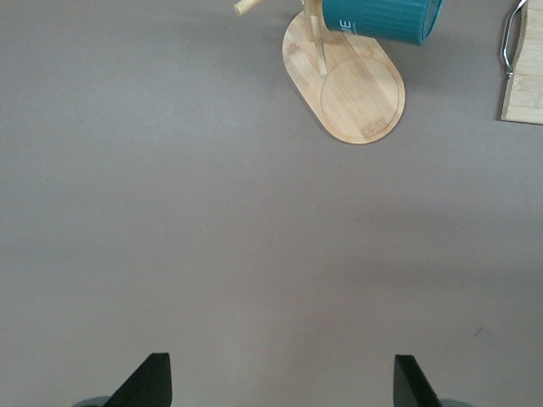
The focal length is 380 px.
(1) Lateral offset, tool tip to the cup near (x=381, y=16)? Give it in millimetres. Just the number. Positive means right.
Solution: +78
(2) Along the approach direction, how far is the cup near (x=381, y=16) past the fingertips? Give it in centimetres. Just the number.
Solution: 19.5
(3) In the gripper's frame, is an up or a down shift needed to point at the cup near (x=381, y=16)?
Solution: up
